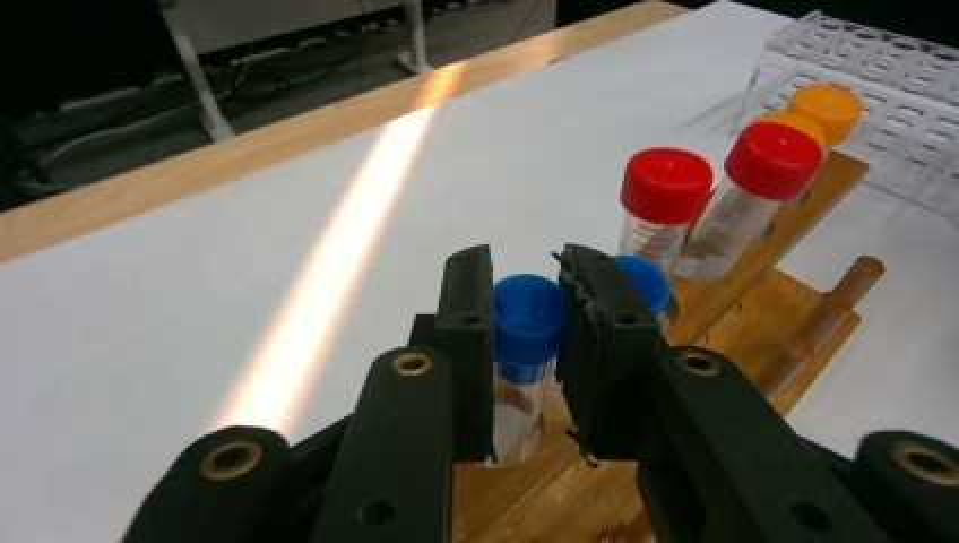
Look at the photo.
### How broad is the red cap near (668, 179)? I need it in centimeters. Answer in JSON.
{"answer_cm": 2.0}

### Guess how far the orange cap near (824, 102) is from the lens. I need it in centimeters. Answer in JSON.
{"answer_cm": 15.8}

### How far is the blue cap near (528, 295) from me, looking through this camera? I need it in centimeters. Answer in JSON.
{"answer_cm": 9.5}

